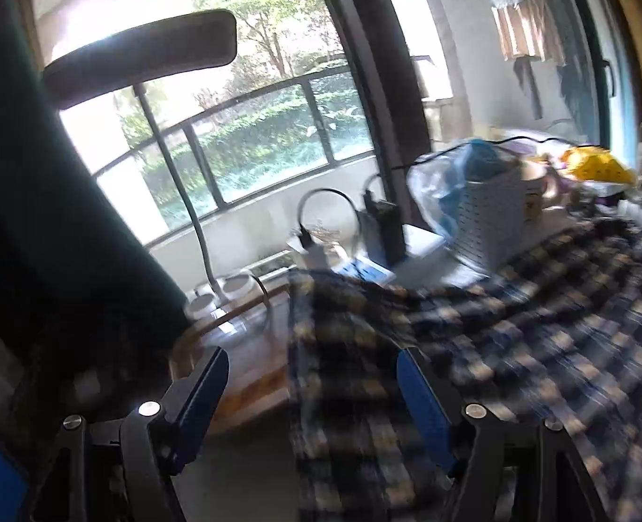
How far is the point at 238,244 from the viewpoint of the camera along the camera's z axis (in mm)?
1779

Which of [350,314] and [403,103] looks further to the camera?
[403,103]

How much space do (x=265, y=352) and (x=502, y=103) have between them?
7.088ft

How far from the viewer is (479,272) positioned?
0.309 m

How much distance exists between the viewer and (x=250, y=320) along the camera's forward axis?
25.2cm

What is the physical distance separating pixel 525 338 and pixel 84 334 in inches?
16.28

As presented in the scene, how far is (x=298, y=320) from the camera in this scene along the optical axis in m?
0.220

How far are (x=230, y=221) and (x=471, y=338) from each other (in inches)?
67.02

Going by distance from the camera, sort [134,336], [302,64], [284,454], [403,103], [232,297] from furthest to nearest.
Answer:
1. [302,64]
2. [403,103]
3. [232,297]
4. [134,336]
5. [284,454]

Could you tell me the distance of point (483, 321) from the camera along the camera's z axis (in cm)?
23.3

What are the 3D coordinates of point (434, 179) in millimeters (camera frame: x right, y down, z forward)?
(127, -91, 298)

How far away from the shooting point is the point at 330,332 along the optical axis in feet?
0.690

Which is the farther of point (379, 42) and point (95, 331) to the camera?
point (379, 42)

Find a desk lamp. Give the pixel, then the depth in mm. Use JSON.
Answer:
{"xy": [142, 54], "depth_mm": 128}

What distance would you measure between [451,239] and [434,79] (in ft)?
6.569

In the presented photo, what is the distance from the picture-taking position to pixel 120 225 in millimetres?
221

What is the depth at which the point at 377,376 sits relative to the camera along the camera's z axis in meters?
0.201

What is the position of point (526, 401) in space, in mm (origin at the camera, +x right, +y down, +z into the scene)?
(155, 102, 156)
